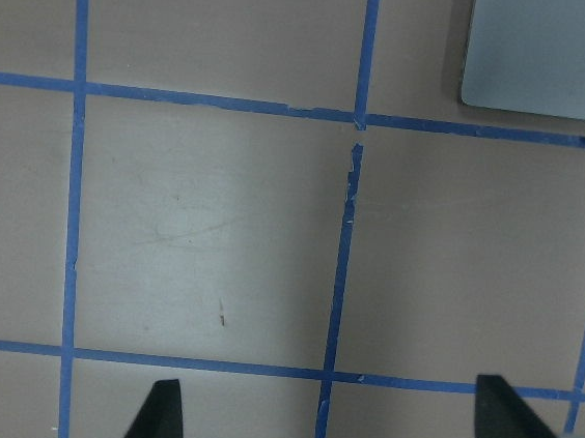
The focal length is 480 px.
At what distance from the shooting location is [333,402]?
459 millimetres

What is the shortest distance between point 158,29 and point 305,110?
0.459 feet

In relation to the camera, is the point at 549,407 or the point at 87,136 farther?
the point at 549,407

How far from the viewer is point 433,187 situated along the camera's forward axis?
0.428 metres

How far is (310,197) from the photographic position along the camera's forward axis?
426 millimetres

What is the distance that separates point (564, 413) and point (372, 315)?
21.6 cm

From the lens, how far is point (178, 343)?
44.5 cm

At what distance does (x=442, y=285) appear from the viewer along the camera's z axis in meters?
0.444

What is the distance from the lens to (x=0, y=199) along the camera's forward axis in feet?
1.371

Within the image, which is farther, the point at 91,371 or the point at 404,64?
the point at 91,371

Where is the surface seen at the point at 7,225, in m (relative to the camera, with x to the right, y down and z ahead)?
(-0.251, 0.006, 0.422)

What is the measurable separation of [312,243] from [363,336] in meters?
0.100

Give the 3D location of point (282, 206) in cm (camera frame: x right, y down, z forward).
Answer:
(-0.9, -1.1, 42.7)

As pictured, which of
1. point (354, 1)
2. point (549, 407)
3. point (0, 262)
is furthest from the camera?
point (549, 407)

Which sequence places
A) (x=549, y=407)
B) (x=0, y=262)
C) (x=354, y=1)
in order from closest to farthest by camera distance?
(x=354, y=1) < (x=0, y=262) < (x=549, y=407)

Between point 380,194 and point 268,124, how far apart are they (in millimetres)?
116

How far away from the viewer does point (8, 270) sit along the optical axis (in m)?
0.429

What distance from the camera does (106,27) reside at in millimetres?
397

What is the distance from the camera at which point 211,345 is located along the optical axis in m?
0.446

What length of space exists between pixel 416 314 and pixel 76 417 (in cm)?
33.5

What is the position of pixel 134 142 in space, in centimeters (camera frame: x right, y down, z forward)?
(-13.7, -6.6, 41.4)

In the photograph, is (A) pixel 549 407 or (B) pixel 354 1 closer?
(B) pixel 354 1

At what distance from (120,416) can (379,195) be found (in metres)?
0.319
